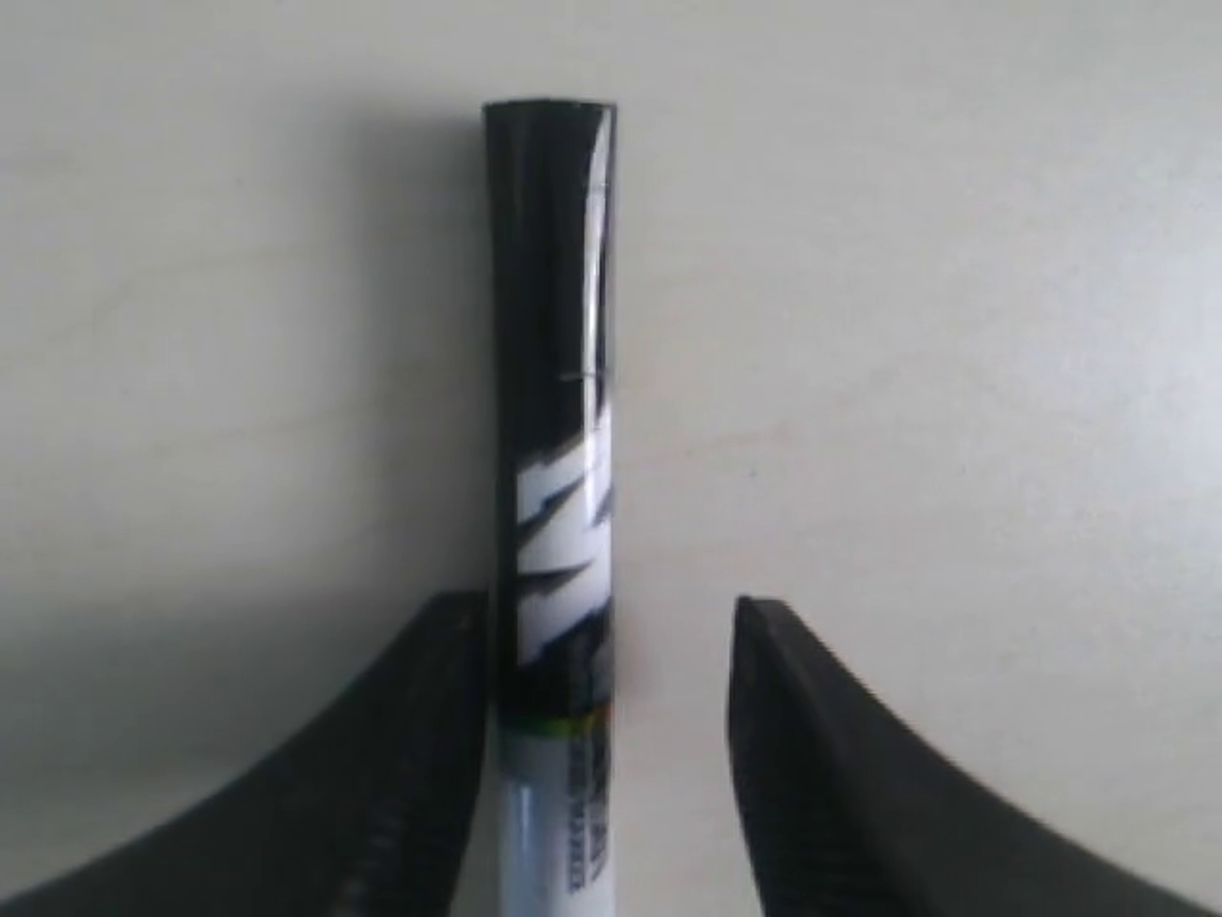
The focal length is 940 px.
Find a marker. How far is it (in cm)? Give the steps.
Pixel: (556, 383)
Edges: (497, 508), (611, 508)
Apparent span = 611 - 497 = 114 px
Actual span: about 1.3 cm
Depth = focal length * actual span / apparent span = 940 * 1.3 / 114 = 10.7 cm
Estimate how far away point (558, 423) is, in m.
0.11
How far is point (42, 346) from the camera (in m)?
0.10
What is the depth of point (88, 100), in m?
0.10
